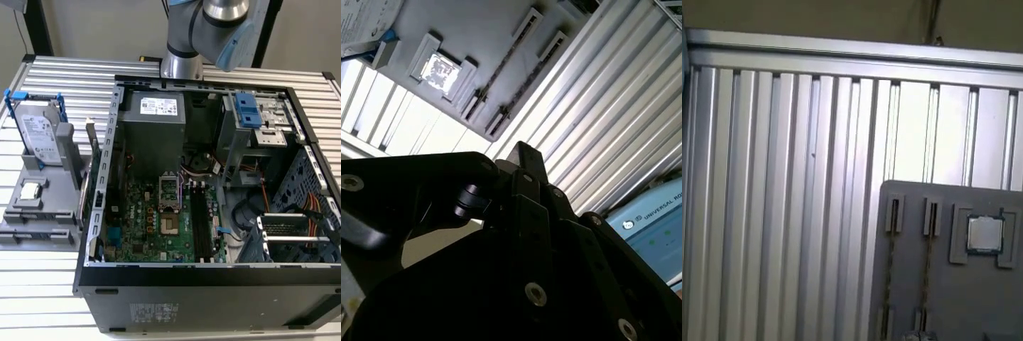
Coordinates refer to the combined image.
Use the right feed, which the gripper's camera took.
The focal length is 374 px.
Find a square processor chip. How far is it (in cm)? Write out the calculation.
Pixel: (984, 235)
Endpoints: (984, 253), (986, 216)
Size in the image = √((986 - 984)² + (253 - 216)²) = 37 px
Physical size ≈ 3.5 cm
Depth = focal length × physical size / size in the image = 374 × 3.5 / 37 = 35.4 cm
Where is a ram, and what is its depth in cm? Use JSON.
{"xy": [926, 272], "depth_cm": 36.5}
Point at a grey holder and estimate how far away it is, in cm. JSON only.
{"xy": [966, 298], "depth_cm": 37.0}
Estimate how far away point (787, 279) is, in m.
0.376
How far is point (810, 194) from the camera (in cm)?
37.5
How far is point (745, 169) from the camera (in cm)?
37.2
